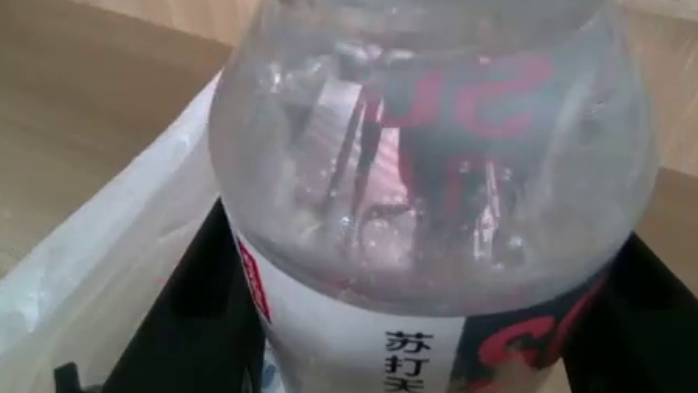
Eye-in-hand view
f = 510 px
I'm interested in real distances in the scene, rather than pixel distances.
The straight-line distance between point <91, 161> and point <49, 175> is 3.9 centimeters.
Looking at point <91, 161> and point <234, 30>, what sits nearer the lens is point <91, 161>.
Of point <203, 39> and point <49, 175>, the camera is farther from point <203, 39>.
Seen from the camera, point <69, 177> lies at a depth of 48.7 centimeters.
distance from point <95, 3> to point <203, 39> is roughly 16.9 centimeters
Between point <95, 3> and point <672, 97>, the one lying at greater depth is point <95, 3>.
